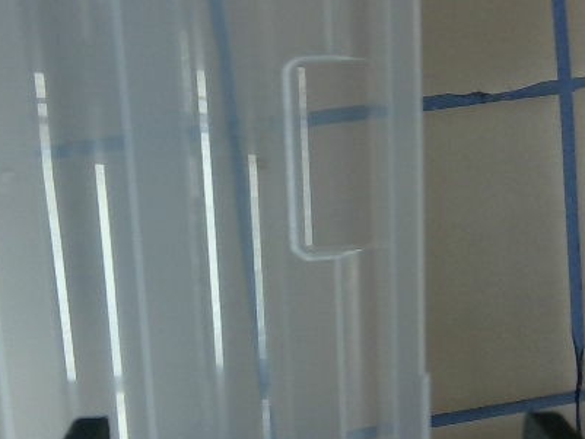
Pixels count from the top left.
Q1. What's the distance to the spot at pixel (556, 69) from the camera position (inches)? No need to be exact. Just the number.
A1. 19

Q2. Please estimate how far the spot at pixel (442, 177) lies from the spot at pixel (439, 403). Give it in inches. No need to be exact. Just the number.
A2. 7

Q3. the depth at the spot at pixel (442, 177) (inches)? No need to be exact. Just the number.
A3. 19

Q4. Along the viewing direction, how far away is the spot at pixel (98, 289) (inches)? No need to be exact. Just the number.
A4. 18

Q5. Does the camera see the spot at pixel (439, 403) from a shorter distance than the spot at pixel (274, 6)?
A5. no

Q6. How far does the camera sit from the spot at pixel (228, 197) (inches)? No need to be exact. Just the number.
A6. 18

